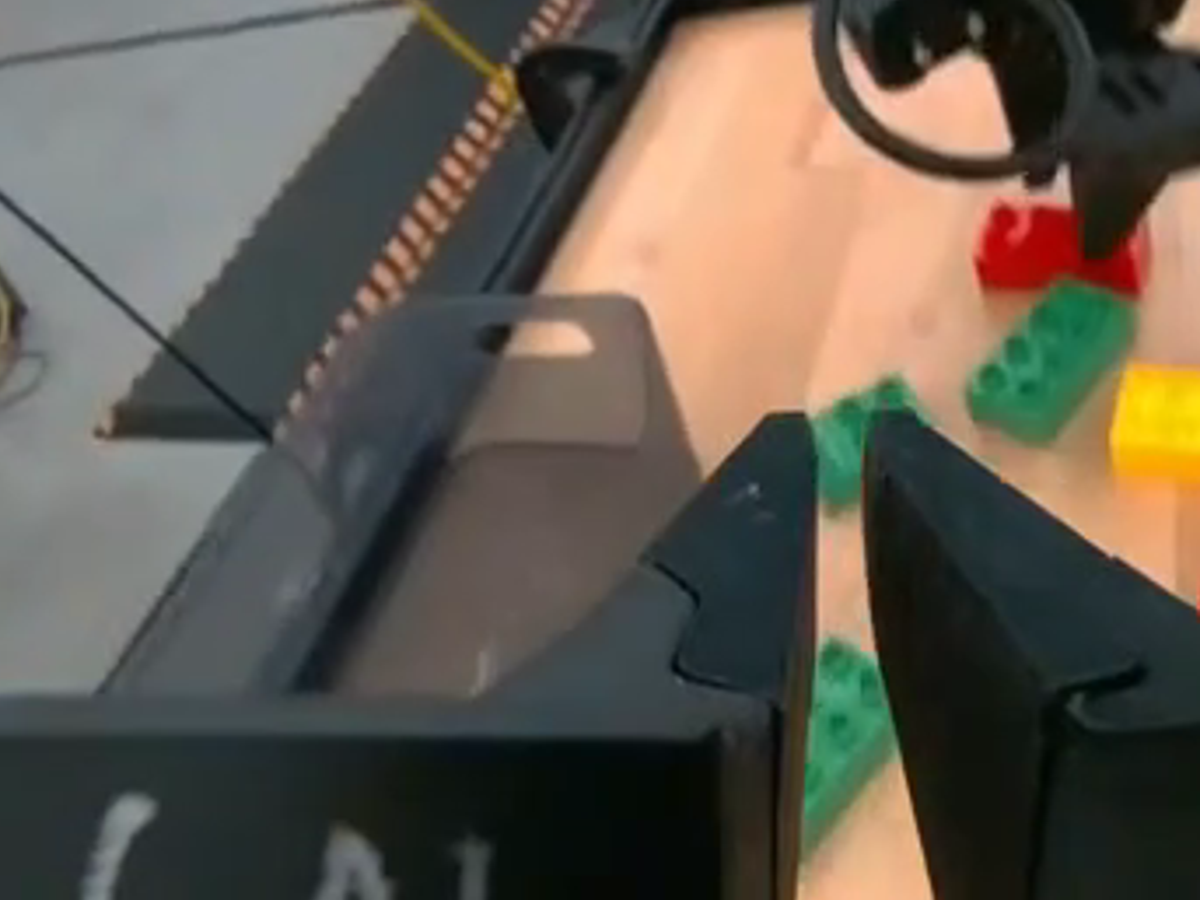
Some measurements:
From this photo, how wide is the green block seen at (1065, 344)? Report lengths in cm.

3.6

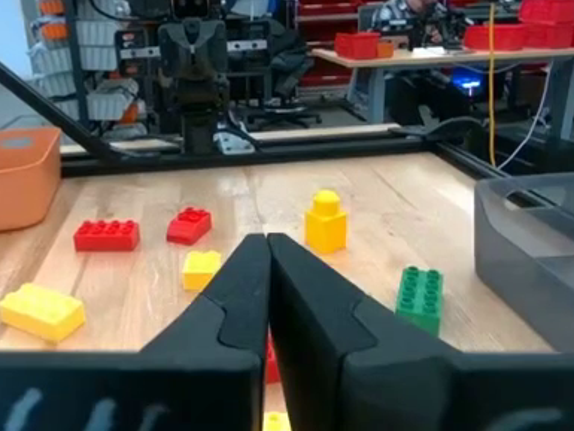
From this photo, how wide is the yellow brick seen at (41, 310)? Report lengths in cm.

3.4

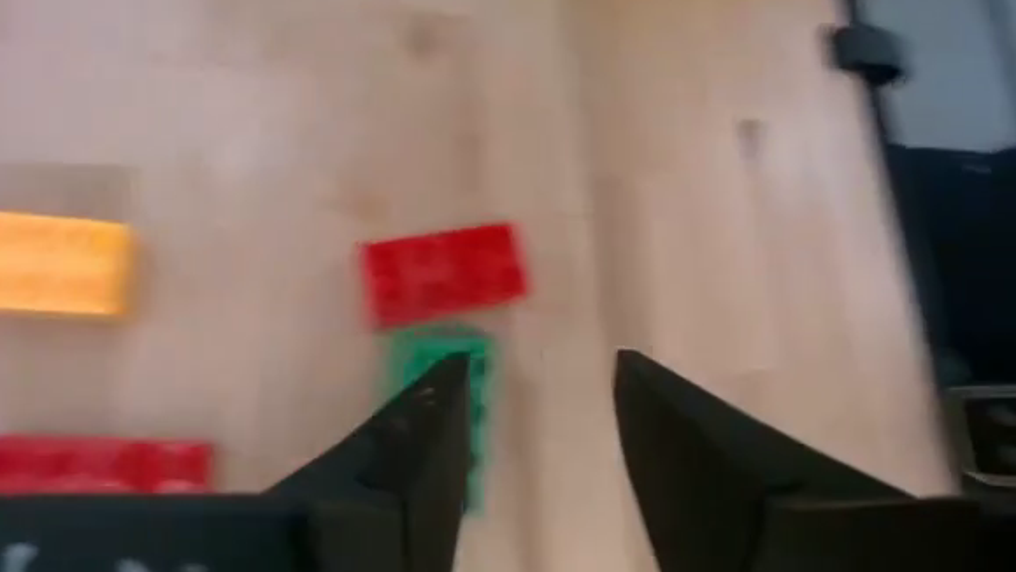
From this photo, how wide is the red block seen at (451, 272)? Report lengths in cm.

3.0

